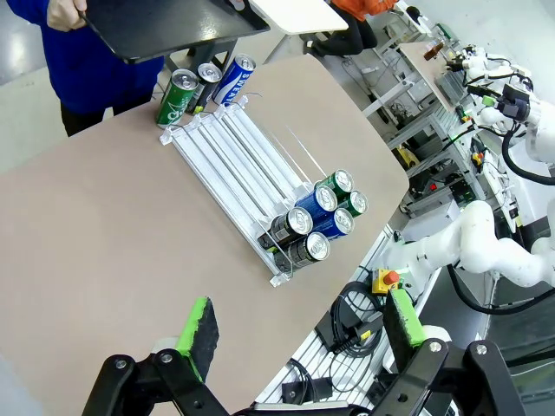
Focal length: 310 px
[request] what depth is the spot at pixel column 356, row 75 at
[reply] Maybe 314.4 cm.
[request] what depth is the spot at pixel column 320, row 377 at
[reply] Maybe 75.4 cm.
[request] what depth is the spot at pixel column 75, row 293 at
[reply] Maybe 41.3 cm.
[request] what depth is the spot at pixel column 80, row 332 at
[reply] Maybe 39.6 cm.
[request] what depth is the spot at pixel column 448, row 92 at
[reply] Maybe 181.8 cm.
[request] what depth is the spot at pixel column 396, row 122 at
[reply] Maybe 305.7 cm.
